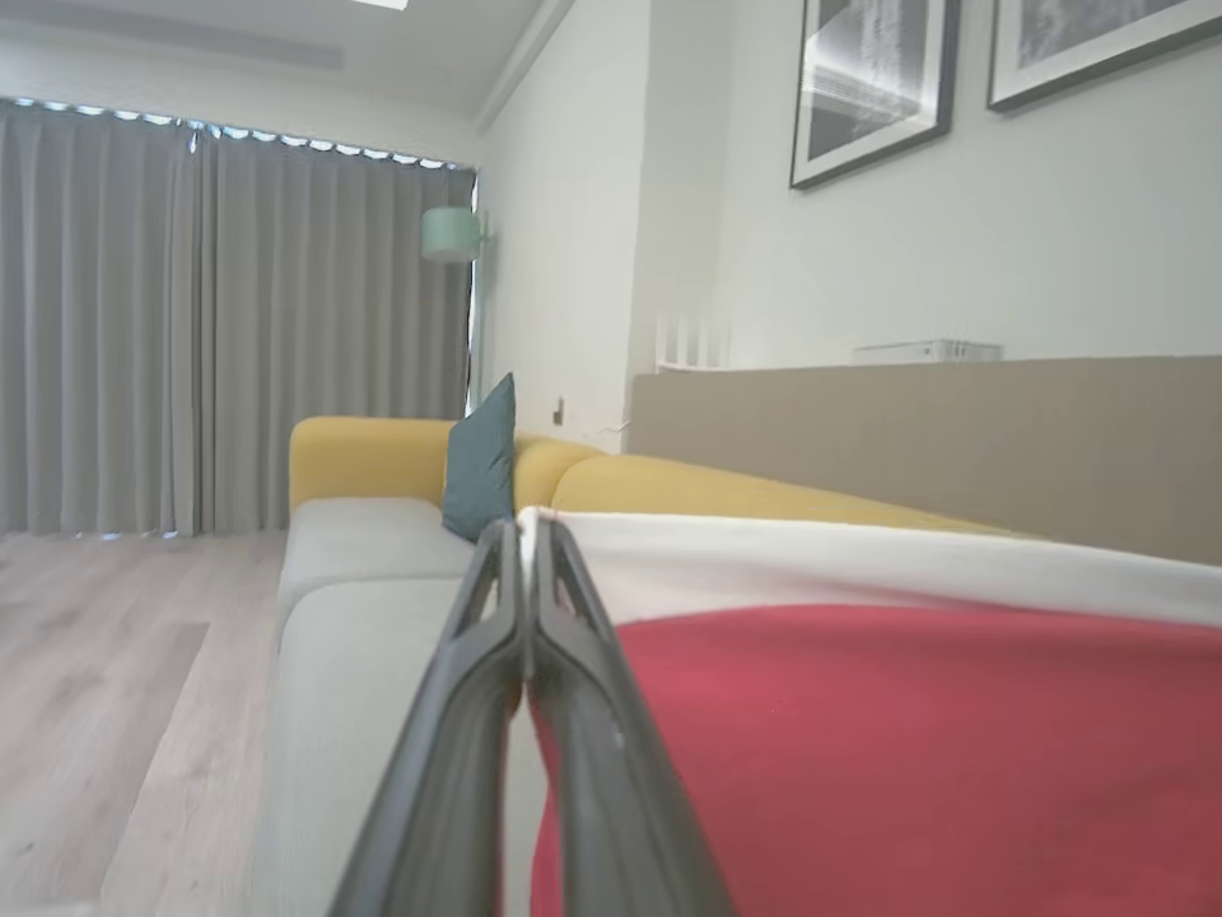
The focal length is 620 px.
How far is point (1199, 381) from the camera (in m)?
0.625
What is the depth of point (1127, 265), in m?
0.904
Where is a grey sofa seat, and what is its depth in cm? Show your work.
Position in the image: (360, 536)
Edge pixels: (284, 563), (440, 526)
Size in the image = √((440 − 284)² + (563 − 526)²) = 160 px
True size ≈ 49.7 cm
Distance = focal length × true size / size in the image = 620 × 49.7 / 160 = 192.6 cm
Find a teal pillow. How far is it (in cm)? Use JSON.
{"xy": [485, 434], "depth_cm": 182.9}
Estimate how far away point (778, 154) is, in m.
1.622
